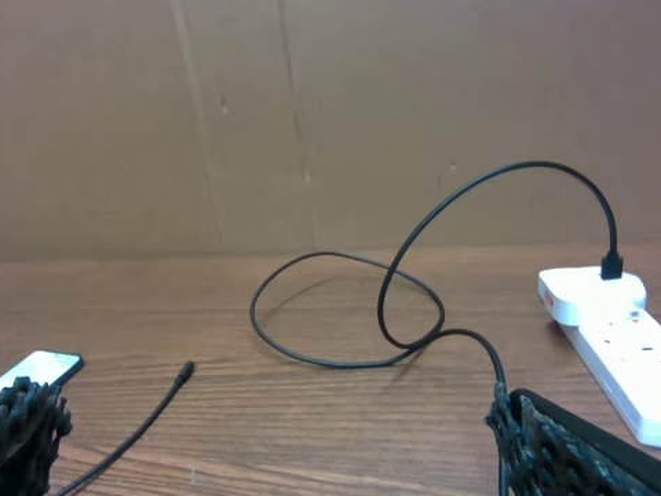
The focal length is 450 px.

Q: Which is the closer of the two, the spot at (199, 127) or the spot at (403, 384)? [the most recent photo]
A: the spot at (403, 384)
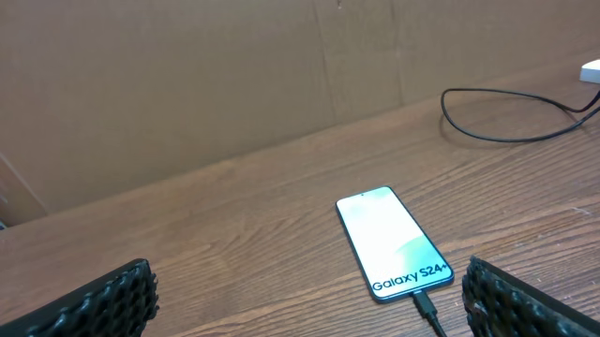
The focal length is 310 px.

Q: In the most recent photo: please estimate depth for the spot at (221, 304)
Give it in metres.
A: 0.312 m
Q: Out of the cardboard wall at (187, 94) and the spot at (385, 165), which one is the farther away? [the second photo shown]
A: the cardboard wall at (187, 94)
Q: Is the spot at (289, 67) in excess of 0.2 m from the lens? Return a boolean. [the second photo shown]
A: true
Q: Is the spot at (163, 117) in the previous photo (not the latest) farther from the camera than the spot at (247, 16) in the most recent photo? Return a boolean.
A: true
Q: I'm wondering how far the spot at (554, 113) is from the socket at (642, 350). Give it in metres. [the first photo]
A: 0.296 m
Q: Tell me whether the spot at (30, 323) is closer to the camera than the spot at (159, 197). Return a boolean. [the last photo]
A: true
